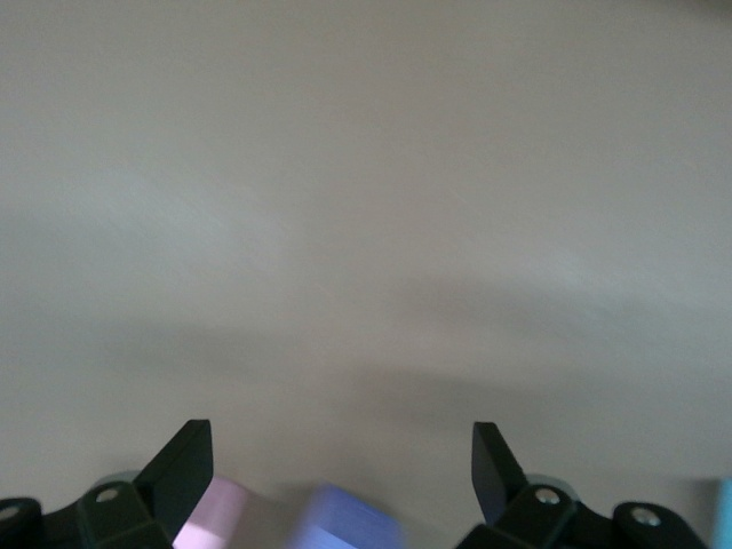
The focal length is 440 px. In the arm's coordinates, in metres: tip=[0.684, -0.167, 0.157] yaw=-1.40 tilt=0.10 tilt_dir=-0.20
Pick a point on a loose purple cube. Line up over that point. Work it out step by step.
Loose purple cube: at (343, 526)
Going straight down, the gripper lands at: (348, 364)
Error right in the picture ≈ -0.004 m
Error up in the picture ≈ -0.096 m
Picture right, in the arm's axes = (cos(yaw), sin(yaw)) = (cos(-1.40), sin(-1.40)) = (0.170, -0.985)
Picture up, in the arm's axes = (-sin(yaw), cos(yaw)) = (0.985, 0.170)
Move = error right · picture right + error up · picture up = -0.004 · (0.170, -0.985) + (-0.096) · (0.985, 0.170) = (-0.095, -0.012) m
Target = tip + move = (0.684, -0.167) + (-0.095, -0.012) = (0.589, -0.179) m
Length of the move = √((-0.095)² + (-0.012)²) = 0.096 m
Lined up before moving (within 0.02 m)? 0.096 ≥ 0.02, so no
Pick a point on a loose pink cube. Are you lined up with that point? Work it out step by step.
Loose pink cube: at (223, 515)
Going straight down, the gripper lands at: (348, 364)
Error right in the picture ≈ -0.083 m
Error up in the picture ≈ -0.089 m
Picture right, in the arm's axes = (cos(yaw), sin(yaw)) = (cos(-1.40), sin(-1.40)) = (0.170, -0.985)
Picture up, in the arm's axes = (-sin(yaw), cos(yaw)) = (0.985, 0.170)
Move = error right · picture right + error up · picture up = -0.083 · (0.170, -0.985) + (-0.089) · (0.985, 0.170) = (-0.102, 0.067) m
Target = tip + move = (0.684, -0.167) + (-0.102, 0.067) = (0.582, -0.100) m
Length of the move = √((-0.102)² + 0.067²) = 0.122 m
Lined up (within 0.02 m)? 0.122 ≥ 0.02, so no
